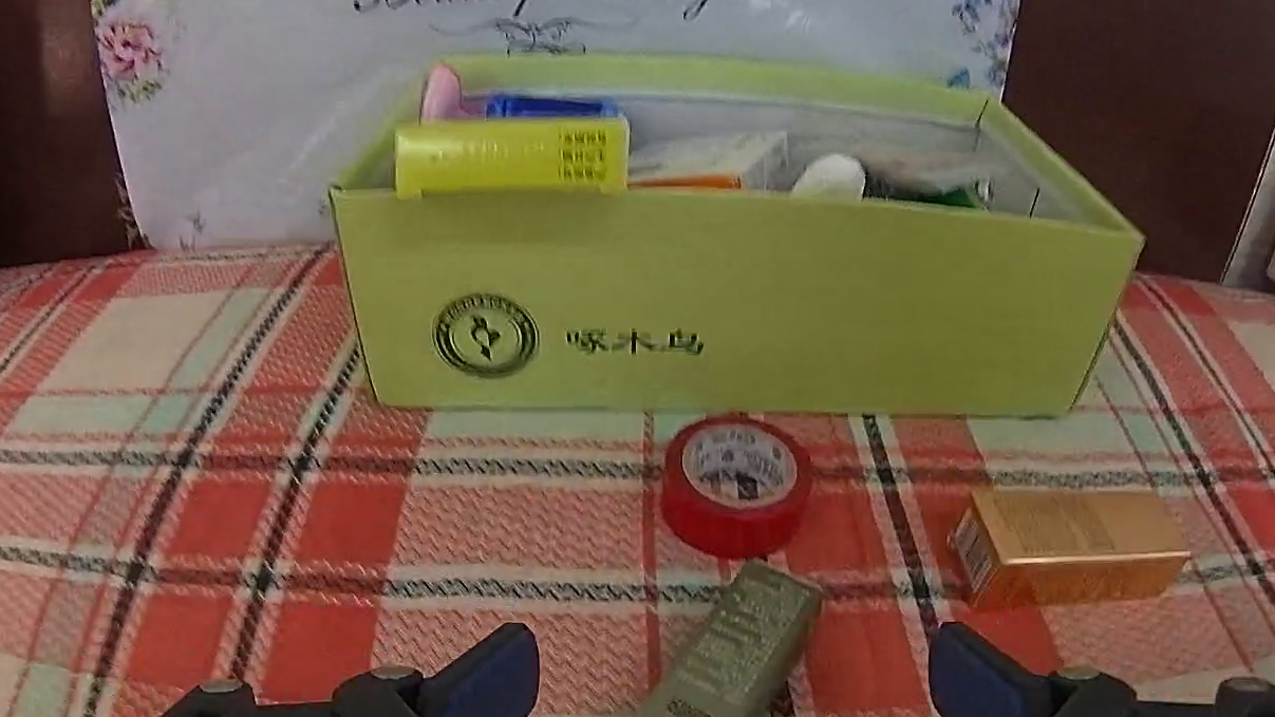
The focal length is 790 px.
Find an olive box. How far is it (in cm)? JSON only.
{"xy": [725, 696], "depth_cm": 17.9}
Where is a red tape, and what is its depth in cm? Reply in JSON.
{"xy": [738, 485], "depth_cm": 23.9}
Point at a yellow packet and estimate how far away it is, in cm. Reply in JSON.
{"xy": [511, 154], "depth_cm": 19.9}
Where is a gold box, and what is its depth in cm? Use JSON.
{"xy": [1071, 548], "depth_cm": 22.9}
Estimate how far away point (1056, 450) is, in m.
0.299
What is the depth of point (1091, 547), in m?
0.230
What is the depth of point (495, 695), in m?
0.116
